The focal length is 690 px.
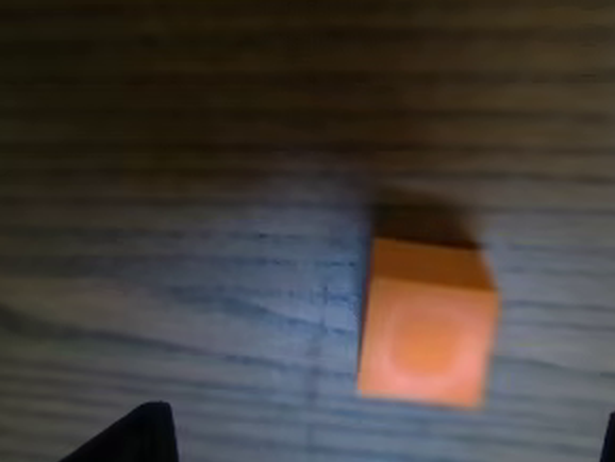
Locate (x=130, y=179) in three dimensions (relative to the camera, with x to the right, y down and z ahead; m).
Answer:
(-0.039, -0.012, 0.158)

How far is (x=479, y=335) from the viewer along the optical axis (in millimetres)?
133

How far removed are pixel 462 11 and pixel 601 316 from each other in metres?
0.079

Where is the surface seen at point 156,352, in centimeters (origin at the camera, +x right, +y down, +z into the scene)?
(-3.6, 2.9, 17.3)

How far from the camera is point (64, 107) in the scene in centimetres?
15.3

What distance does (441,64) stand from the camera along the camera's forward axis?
143 millimetres

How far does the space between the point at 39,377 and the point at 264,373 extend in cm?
5.6

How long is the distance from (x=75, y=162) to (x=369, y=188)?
65mm

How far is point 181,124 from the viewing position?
0.152 meters

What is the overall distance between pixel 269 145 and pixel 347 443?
0.253ft

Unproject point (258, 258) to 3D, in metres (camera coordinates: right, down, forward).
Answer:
(-0.011, 0.006, 0.162)

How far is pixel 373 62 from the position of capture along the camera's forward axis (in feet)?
0.473

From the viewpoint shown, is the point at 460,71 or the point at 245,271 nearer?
the point at 460,71

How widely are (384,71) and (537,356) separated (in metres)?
0.077

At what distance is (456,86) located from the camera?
5.69 inches

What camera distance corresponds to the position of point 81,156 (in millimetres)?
156

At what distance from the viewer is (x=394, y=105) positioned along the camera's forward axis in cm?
14.6

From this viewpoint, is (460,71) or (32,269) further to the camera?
(32,269)

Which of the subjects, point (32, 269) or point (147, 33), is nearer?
point (147, 33)

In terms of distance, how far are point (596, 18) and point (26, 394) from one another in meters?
0.161

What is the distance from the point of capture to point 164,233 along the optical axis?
0.537ft
